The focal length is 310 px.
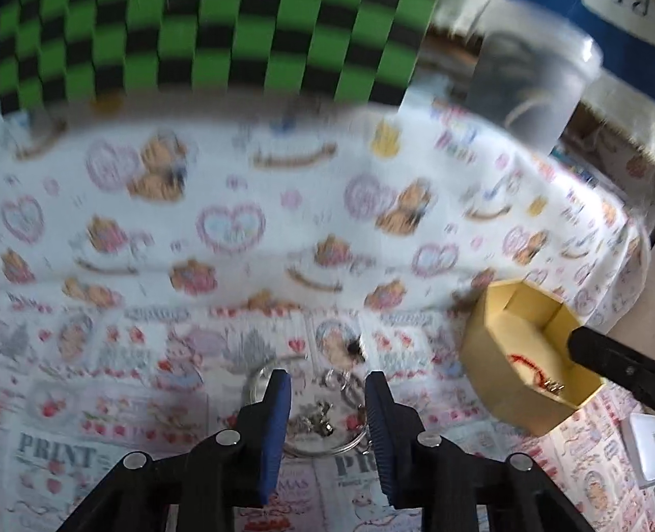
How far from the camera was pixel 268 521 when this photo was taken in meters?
0.103

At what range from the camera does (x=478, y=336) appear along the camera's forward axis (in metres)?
0.189

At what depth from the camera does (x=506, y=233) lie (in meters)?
0.202

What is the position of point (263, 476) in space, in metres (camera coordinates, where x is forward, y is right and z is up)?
(0.059, -0.015, -0.048)

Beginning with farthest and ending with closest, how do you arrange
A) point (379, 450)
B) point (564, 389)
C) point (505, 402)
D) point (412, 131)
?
point (564, 389)
point (505, 402)
point (412, 131)
point (379, 450)

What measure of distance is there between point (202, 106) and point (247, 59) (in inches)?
1.40

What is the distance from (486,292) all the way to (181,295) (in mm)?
214

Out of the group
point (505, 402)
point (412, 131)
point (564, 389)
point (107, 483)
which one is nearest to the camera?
point (107, 483)

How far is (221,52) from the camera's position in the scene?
0.084 metres

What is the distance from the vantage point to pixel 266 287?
195 millimetres

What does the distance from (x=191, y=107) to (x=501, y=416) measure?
0.248 m

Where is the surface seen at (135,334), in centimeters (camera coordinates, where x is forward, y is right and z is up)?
(15.8, -11.5, -3.8)

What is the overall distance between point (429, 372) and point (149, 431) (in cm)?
17.2

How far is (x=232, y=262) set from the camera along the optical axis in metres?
0.174

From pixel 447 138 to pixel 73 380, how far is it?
9.57 inches

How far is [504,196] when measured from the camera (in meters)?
0.179

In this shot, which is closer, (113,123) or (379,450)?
(379,450)

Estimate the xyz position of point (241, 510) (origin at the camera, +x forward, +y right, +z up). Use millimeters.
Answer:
(104, -39, -108)

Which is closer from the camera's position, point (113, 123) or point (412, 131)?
point (113, 123)

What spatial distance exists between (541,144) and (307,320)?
210 mm

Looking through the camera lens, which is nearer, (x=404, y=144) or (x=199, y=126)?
(x=199, y=126)

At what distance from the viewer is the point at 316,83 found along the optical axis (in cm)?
10.0

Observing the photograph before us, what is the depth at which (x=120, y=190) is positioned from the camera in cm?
12.6
